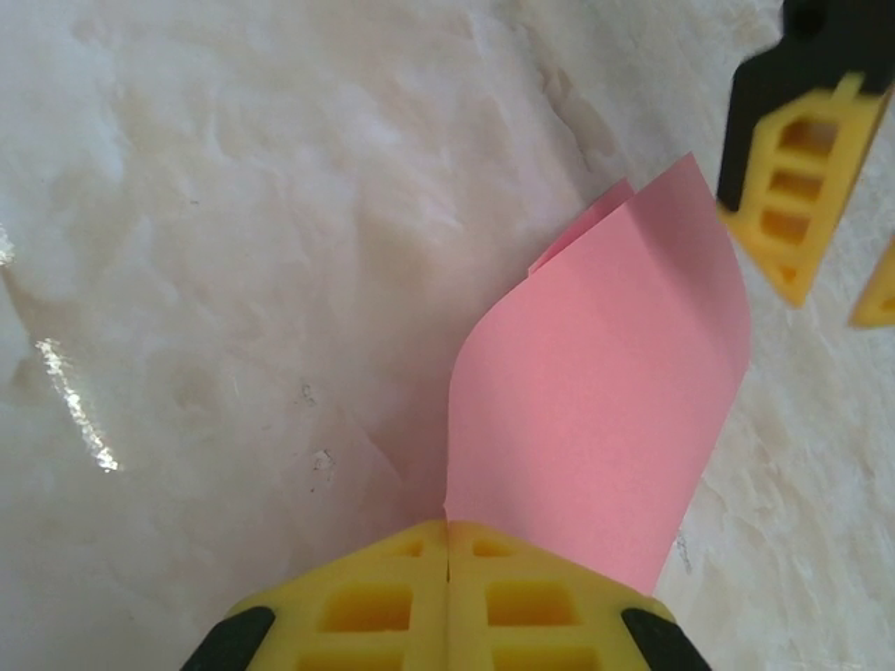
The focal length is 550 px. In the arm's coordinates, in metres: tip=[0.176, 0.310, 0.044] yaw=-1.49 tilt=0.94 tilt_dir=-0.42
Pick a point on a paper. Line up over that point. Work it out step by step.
Paper: at (602, 406)
Spot straight below the gripper: (357, 545)
Error right in the picture ≈ 0.075 m
Error up in the picture ≈ 0.039 m
Picture right, in the arm's axes = (cos(yaw), sin(yaw)) = (cos(-1.49), sin(-1.49)) = (0.081, -0.997)
Picture up, in the arm's axes = (-sin(yaw), cos(yaw)) = (0.997, 0.081)
Move = error right × picture right + error up × picture up = 0.075 × (0.081, -0.997) + 0.039 × (0.997, 0.081) = (0.045, -0.072) m
Goal = tip + move = (0.176, 0.310) + (0.045, -0.072) = (0.221, 0.238) m
Length of the move = √(0.045² + (-0.072)²) = 0.085 m
Lined up already (within 0.02 m)? 0.085 ≥ 0.02, so no
